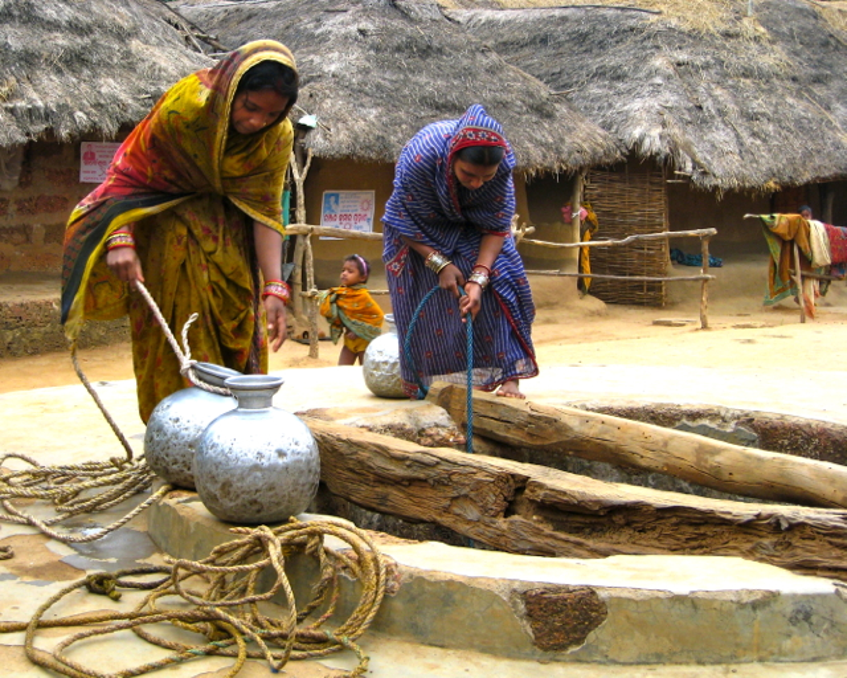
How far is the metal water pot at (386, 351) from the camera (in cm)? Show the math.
Opposite edges: (386, 313), (397, 398)
Actual size ≈ 38.4 cm
Size in the image = √((397 − 386)² + (398 − 313)²) = 86 px
Focal length ≈ 950 px
Depth = focal length × actual size / size in the image = 950 × 38.4 / 86 = 424.2 cm
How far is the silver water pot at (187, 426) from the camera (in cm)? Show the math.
Opposite edges: (217, 365), (160, 477)
Actual size ≈ 39.0 cm
Size in the image = √((217 − 160)² + (477 − 365)²) = 126 px
Depth = focal length × actual size / size in the image = 950 × 39.0 / 126 = 294.0 cm
